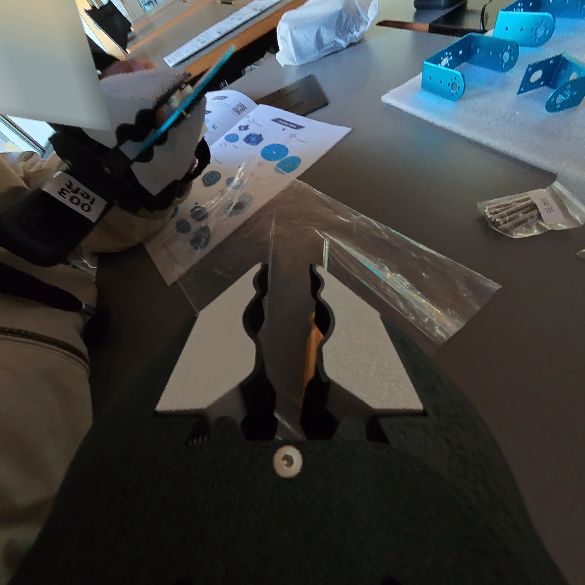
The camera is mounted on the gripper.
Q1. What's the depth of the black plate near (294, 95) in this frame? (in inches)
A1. about 16.0 inches

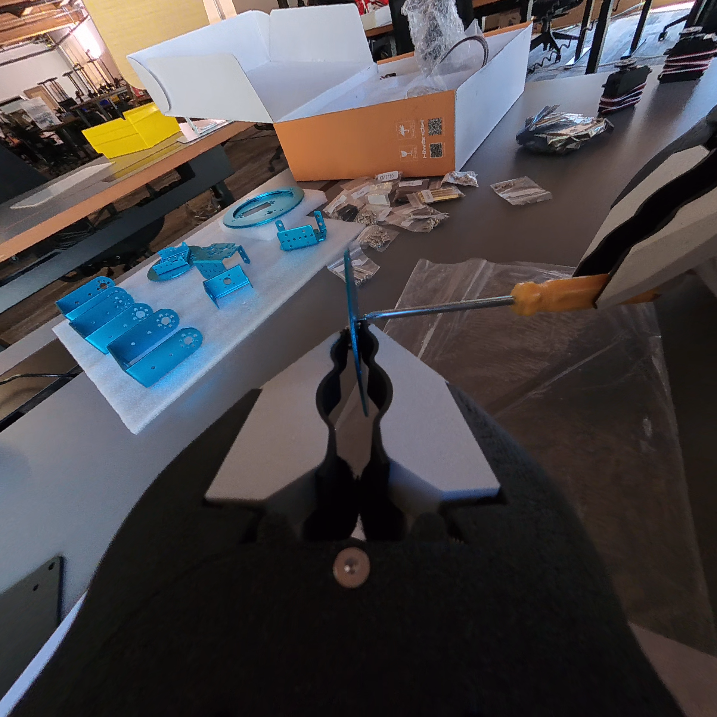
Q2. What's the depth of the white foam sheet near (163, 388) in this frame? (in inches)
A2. about 10.3 inches

